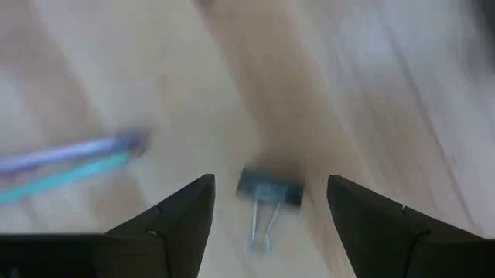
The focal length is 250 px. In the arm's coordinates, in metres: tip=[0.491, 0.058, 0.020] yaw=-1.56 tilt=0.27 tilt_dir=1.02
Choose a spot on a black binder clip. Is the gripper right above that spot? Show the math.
Black binder clip: at (269, 189)
Where the gripper would land: (278, 163)
Gap right in the image: about -0.003 m
Gap up in the image: about -0.014 m
Image right, in the arm's axes = (cos(yaw), sin(yaw)) = (cos(-1.56), sin(-1.56)) = (0.011, -1.000)
Image up, in the arm's axes = (-sin(yaw), cos(yaw)) = (1.000, 0.011)
Move = gap right * image right + gap up * image up = -0.003 * (0.011, -1.000) + (-0.014) * (1.000, 0.011) = (-0.014, 0.003) m
Target = tip + move = (0.491, 0.058) + (-0.014, 0.003) = (0.477, 0.061) m
Distance to move = sqrt((-0.014)^2 + 0.003^2) = 0.014 m
Lined up (within 0.02 m)? 0.014 < 0.02, so yes
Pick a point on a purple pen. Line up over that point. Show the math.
Purple pen: at (70, 154)
Where the gripper would land: (278, 163)
Gap right in the image: about -0.135 m
Gap up in the image: about -0.004 m
Image right, in the arm's axes = (cos(yaw), sin(yaw)) = (cos(-1.56), sin(-1.56)) = (0.011, -1.000)
Image up, in the arm's axes = (-sin(yaw), cos(yaw)) = (1.000, 0.011)
Move = gap right * image right + gap up * image up = -0.135 * (0.011, -1.000) + (-0.004) * (1.000, 0.011) = (-0.005, 0.135) m
Target = tip + move = (0.491, 0.058) + (-0.005, 0.135) = (0.486, 0.193) m
Distance to move = sqrt((-0.005)^2 + 0.135^2) = 0.135 m
Lined up already (within 0.02 m)? 0.135 >= 0.02, so no
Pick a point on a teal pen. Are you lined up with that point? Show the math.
Teal pen: at (61, 177)
Where the gripper would land: (278, 163)
Gap right in the image: about -0.146 m
Gap up in the image: about -0.020 m
Image right, in the arm's axes = (cos(yaw), sin(yaw)) = (cos(-1.56), sin(-1.56)) = (0.011, -1.000)
Image up, in the arm's axes = (-sin(yaw), cos(yaw)) = (1.000, 0.011)
Move = gap right * image right + gap up * image up = -0.146 * (0.011, -1.000) + (-0.020) * (1.000, 0.011) = (-0.022, 0.146) m
Target = tip + move = (0.491, 0.058) + (-0.022, 0.146) = (0.469, 0.204) m
Distance to move = sqrt((-0.022)^2 + 0.146^2) = 0.148 m
Lined up (within 0.02 m)? 0.148 >= 0.02, so no
